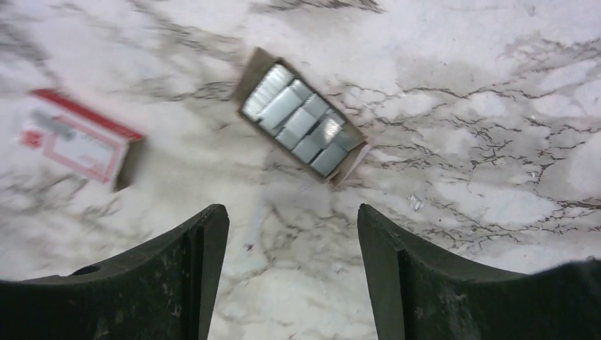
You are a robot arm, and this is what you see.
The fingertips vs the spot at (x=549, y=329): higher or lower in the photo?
In the photo, the fingertips appear higher than the spot at (x=549, y=329).

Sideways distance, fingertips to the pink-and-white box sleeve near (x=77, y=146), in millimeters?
131 millimeters left, roughly.

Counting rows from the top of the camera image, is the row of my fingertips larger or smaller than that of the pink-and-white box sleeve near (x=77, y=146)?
The row number is larger for the fingertips.

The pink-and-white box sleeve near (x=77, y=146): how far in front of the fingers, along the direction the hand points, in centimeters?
5.0 centimeters along the approach axis.

